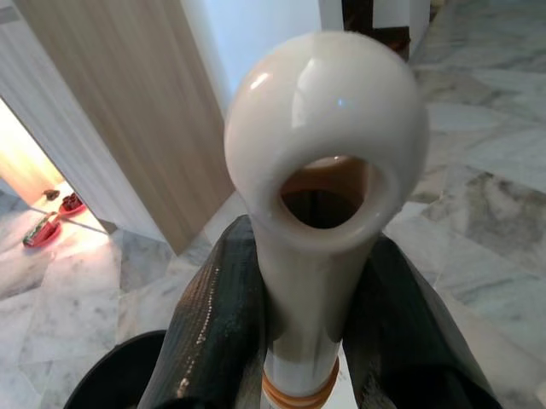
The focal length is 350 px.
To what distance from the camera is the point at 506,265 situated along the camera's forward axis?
0.913 meters

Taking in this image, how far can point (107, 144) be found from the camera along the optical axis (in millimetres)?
955

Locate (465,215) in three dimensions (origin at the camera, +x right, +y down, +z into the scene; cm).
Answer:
(58.7, 3.7, 106.4)

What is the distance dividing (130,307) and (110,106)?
0.615 m

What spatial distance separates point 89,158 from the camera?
3.465ft

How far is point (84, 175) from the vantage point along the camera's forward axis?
115.6 centimetres

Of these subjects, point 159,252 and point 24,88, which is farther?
point 159,252

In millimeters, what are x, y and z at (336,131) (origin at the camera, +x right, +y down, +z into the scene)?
(11, -13, 63)

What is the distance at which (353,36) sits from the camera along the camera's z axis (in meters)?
0.068

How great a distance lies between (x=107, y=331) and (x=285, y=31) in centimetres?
102.6

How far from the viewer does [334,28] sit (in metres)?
0.976

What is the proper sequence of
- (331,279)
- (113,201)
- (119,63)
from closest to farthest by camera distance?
(331,279), (119,63), (113,201)

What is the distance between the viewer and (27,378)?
99.3 centimetres

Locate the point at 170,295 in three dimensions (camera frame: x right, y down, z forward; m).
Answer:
(-0.329, 0.292, 1.098)

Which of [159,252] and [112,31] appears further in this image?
[159,252]

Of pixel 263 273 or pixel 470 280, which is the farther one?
pixel 470 280

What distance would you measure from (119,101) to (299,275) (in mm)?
1048

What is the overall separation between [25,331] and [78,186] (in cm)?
50.4

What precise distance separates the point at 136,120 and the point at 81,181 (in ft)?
1.217

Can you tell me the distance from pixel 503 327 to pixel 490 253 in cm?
20.3

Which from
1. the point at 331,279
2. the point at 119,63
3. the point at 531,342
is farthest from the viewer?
the point at 119,63

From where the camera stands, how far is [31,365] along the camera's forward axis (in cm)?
102.5

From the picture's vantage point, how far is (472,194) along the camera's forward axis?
1123mm
